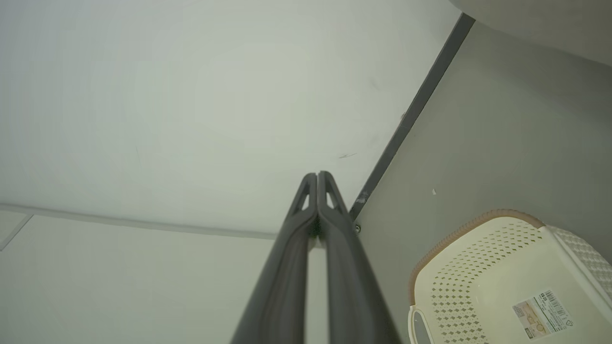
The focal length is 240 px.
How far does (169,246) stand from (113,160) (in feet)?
1.22

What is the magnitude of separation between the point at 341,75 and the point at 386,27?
0.503 feet

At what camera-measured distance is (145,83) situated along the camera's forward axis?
1.984 ft

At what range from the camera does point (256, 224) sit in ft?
3.36

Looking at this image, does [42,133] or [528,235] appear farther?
[42,133]

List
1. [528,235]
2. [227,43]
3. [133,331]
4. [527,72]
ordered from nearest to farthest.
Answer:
[528,235], [527,72], [227,43], [133,331]

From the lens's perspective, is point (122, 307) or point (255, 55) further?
point (122, 307)

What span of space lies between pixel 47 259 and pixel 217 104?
0.79 m

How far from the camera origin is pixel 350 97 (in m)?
0.69

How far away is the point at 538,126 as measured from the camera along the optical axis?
0.42 m

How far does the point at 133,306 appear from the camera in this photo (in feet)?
2.42

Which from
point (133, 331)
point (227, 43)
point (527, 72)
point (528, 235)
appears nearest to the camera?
point (528, 235)

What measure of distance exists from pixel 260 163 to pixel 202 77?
0.32 m

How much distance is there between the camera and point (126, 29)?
0.52 meters

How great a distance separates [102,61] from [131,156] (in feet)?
0.97

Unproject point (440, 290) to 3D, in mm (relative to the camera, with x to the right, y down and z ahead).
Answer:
(270, 238, 472)

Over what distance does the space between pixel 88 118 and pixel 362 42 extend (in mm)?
779

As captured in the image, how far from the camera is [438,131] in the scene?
65.5 cm

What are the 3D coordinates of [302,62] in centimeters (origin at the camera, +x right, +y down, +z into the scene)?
(-0.9, -28.4, 61.1)

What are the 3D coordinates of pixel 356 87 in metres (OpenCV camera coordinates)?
(0.143, -0.240, 0.668)

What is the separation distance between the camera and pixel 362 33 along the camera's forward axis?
1.900ft

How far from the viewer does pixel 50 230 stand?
2.684 ft

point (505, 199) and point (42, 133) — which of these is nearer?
point (505, 199)
